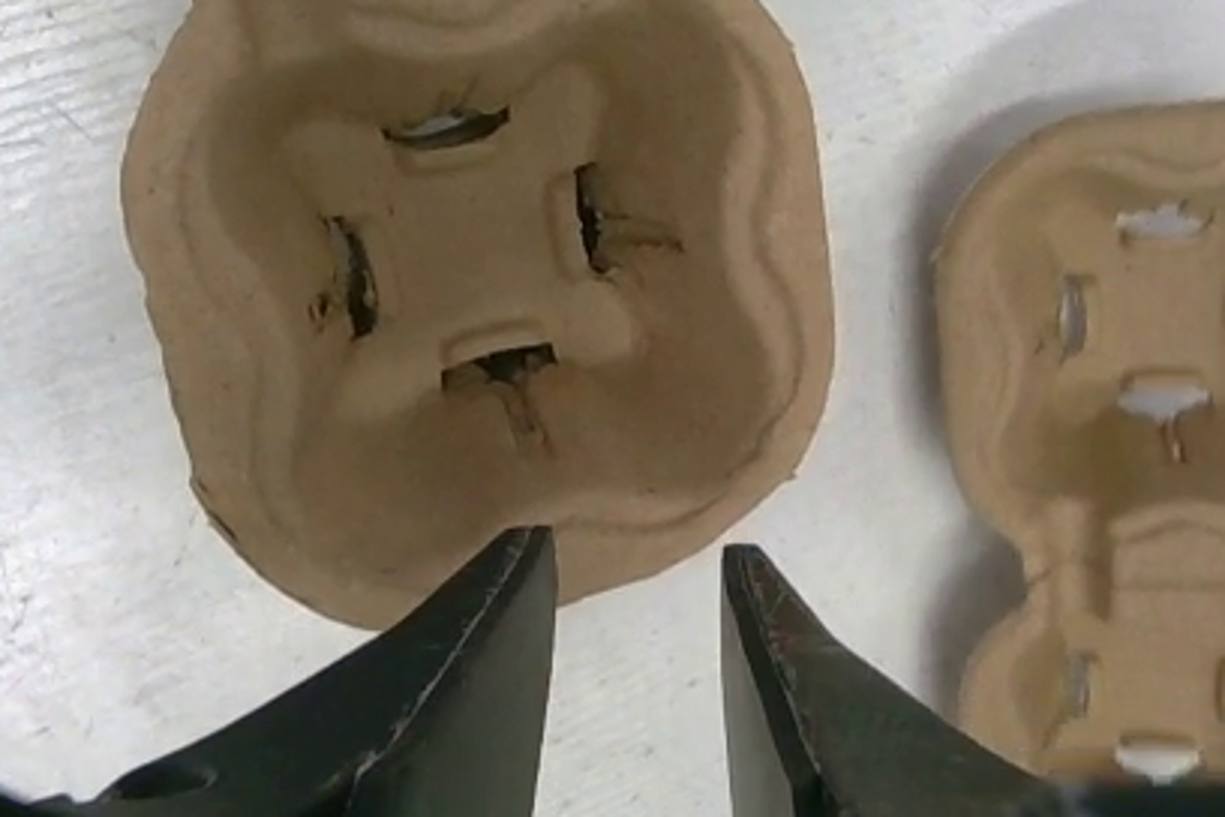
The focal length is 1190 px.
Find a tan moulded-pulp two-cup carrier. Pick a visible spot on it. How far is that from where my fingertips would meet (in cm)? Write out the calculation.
Where the fingertips would meet: at (632, 564), depth ≈ 14.9 cm
Tan moulded-pulp two-cup carrier: at (475, 217), depth ≈ 21.8 cm
Forward = object depth − fingertip depth = 21.8 − 14.9 = 6.9 cm
Right of the fingertips ≈ -3.1 cm
Down from the fingertips ≈ -5.6 cm
Straight-line distance = √(forward² + right² + down²) = √(6.9² + (-3.1)² + (-5.6)²) = 9.4 cm
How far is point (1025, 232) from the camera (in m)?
0.268
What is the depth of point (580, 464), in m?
0.204
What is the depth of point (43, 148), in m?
0.212
